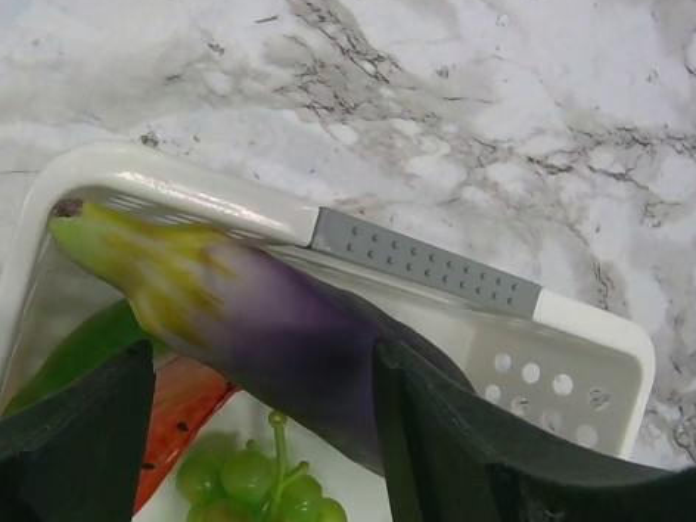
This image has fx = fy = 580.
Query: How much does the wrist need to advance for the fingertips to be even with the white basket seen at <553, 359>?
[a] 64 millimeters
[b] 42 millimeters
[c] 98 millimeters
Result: b
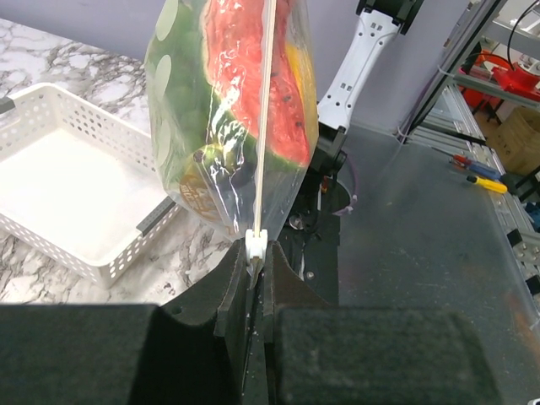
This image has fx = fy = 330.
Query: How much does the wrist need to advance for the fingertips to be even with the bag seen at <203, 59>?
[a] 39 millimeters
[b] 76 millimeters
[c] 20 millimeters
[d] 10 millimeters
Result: b
